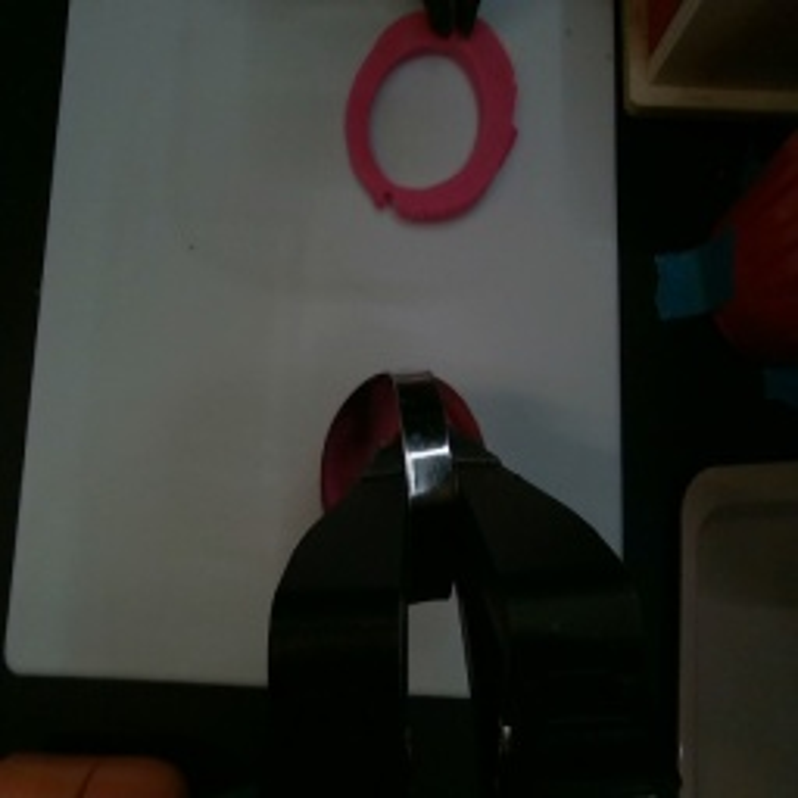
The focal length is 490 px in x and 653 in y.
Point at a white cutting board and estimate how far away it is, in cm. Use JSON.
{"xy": [188, 347], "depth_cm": 20.9}
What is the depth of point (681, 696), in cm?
19.2
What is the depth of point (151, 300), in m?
0.211
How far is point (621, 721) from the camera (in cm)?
6.6
